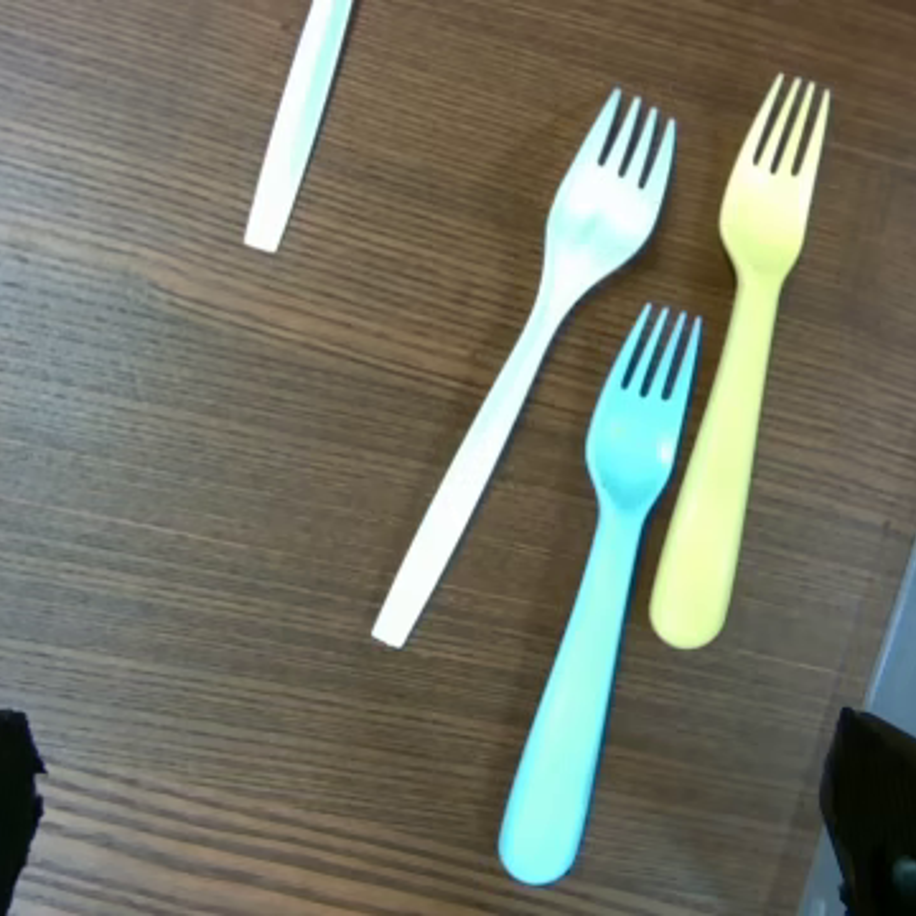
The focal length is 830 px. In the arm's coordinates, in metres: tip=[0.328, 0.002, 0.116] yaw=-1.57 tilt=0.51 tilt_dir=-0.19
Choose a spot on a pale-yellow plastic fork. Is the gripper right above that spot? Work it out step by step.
Pale-yellow plastic fork: at (774, 174)
Where the gripper would land: (378, 603)
Gap right in the image ≈ 0.111 m
Gap up in the image ≈ 0.122 m
Image right, in the arm's axes = (cos(yaw), sin(yaw)) = (cos(-1.57), sin(-1.57)) = (0.001, -1.000)
Image up, in the arm's axes = (-sin(yaw), cos(yaw)) = (1.000, 0.001)
Move = gap right · image right + gap up · image up = 0.111 · (0.001, -1.000) + 0.122 · (1.000, 0.001) = (0.122, -0.111) m
Goal = tip + move = (0.328, 0.002) + (0.122, -0.111) = (0.450, -0.109) m
Distance to move = √(0.122² + (-0.111)²) = 0.165 m
Lined up (within 0.02 m)? 0.165 ≥ 0.02, so no
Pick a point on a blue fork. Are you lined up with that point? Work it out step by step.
Blue fork: at (639, 416)
Where the gripper would land: (378, 603)
Gap right in the image ≈ 0.071 m
Gap up in the image ≈ 0.052 m
Image right, in the arm's axes = (cos(yaw), sin(yaw)) = (cos(-1.57), sin(-1.57)) = (0.001, -1.000)
Image up, in the arm's axes = (-sin(yaw), cos(yaw)) = (1.000, 0.001)
Move = gap right · image right + gap up · image up = 0.071 · (0.001, -1.000) + 0.052 · (1.000, 0.001) = (0.052, -0.071) m
Goal = tip + move = (0.328, 0.002) + (0.052, -0.071) = (0.380, -0.069) m
Distance to move = √(0.052² + (-0.071)²) = 0.088 m
Lined up (within 0.02 m)? 0.088 ≥ 0.02, so no
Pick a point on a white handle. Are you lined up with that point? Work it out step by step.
White handle: at (479, 449)
Where the gripper would land: (378, 603)
Gap right in the image ≈ 0.027 m
Gap up in the image ≈ 0.042 m
Image right, in the arm's axes = (cos(yaw), sin(yaw)) = (cos(-1.57), sin(-1.57)) = (0.001, -1.000)
Image up, in the arm's axes = (-sin(yaw), cos(yaw)) = (1.000, 0.001)
Move = gap right · image right + gap up · image up = 0.027 · (0.001, -1.000) + 0.042 · (1.000, 0.001) = (0.042, -0.027) m
Goal = tip + move = (0.328, 0.002) + (0.042, -0.027) = (0.370, -0.025) m
Distance to move = √(0.042² + (-0.027)²) = 0.050 m
Lined up (within 0.02 m)? 0.050 ≥ 0.02, so no
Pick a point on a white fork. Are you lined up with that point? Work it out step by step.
White fork: at (611, 194)
Where the gripper would land: (378, 603)
Gap right in the image ≈ 0.060 m
Gap up in the image ≈ 0.110 m
Image right, in the arm's axes = (cos(yaw), sin(yaw)) = (cos(-1.57), sin(-1.57)) = (0.001, -1.000)
Image up, in the arm's axes = (-sin(yaw), cos(yaw)) = (1.000, 0.001)
Move = gap right · image right + gap up · image up = 0.060 · (0.001, -1.000) + 0.110 · (1.000, 0.001) = (0.110, -0.060) m
Goal = tip + move = (0.328, 0.002) + (0.110, -0.060) = (0.438, -0.058) m
Distance to move = √(0.110² + (-0.060)²) = 0.125 m
Lined up (within 0.02 m)? 0.125 ≥ 0.02, so no
